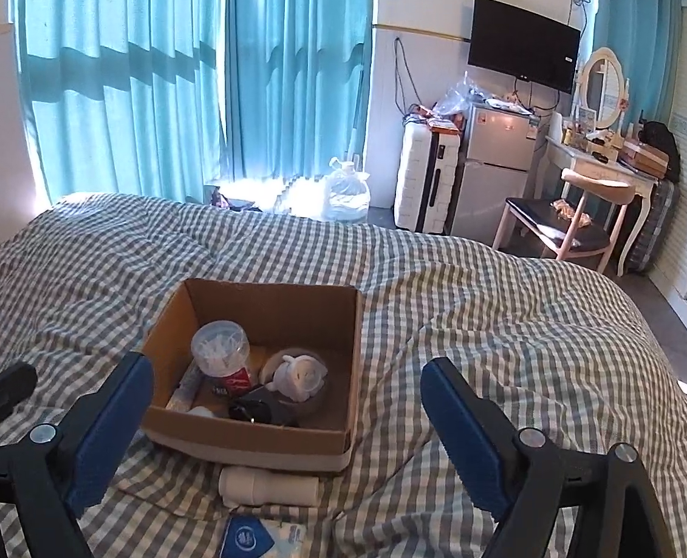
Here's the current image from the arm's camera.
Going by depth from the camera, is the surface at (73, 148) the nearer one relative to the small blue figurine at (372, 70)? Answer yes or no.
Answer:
I can't see the small blue figurine here.
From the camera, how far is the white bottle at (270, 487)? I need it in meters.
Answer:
0.33 m
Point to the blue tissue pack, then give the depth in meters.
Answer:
(260, 541), 0.28 m
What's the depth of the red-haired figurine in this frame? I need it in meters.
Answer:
I don't see any red-haired figurine in this image.
